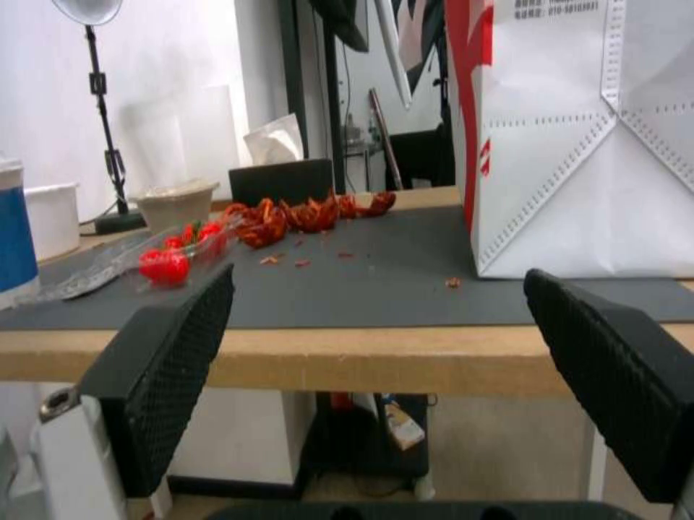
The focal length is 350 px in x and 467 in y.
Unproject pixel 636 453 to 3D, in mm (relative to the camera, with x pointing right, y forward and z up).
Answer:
(64, 78, -32)

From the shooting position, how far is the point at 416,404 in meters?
1.384

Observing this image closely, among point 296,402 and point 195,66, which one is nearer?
point 195,66

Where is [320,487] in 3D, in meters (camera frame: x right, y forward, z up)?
(-0.100, 1.198, -0.582)

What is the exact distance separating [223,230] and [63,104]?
914 millimetres

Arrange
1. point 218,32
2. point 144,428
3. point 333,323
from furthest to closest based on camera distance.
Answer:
point 218,32 → point 333,323 → point 144,428

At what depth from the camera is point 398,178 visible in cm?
274.2

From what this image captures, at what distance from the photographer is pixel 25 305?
0.390 m

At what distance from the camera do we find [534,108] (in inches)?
10.79

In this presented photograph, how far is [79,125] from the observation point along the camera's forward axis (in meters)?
1.013

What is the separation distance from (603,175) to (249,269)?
35.7 centimetres

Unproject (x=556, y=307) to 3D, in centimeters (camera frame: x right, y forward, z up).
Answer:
(6.2, 10.4, -1.0)

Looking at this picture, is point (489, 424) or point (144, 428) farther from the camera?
point (489, 424)

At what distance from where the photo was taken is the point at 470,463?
4.005 ft

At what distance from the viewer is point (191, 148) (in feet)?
3.039

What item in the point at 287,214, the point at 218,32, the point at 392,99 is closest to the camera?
the point at 287,214

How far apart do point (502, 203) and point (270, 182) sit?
62.8 cm

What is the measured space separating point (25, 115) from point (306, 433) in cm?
116.7

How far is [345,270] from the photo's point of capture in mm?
380

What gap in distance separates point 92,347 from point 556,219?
390 mm

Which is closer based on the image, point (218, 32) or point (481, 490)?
point (218, 32)

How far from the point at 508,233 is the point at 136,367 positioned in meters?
0.287

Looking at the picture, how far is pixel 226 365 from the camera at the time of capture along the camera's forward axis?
0.841ft
